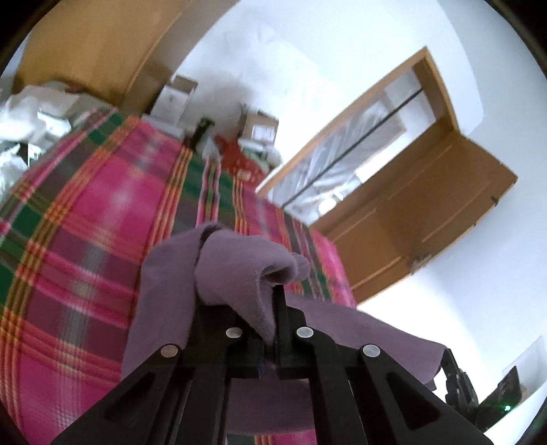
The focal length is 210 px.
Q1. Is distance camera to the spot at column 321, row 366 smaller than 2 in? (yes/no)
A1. No.

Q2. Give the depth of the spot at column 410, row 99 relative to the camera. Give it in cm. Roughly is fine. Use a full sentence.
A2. Looking through the camera, the spot at column 410, row 99 is about 126 cm away.

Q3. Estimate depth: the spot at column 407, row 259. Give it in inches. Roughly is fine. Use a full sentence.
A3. Along the camera's viewing axis, the spot at column 407, row 259 is 48 in out.

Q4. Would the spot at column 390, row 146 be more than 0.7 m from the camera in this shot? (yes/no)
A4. Yes.

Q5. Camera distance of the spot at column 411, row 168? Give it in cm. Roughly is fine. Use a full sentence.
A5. In this image, the depth of the spot at column 411, row 168 is roughly 149 cm.

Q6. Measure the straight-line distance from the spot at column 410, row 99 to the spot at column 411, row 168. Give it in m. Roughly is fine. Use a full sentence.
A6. The segment joining the spot at column 410, row 99 and the spot at column 411, row 168 has a length of 0.65 m.

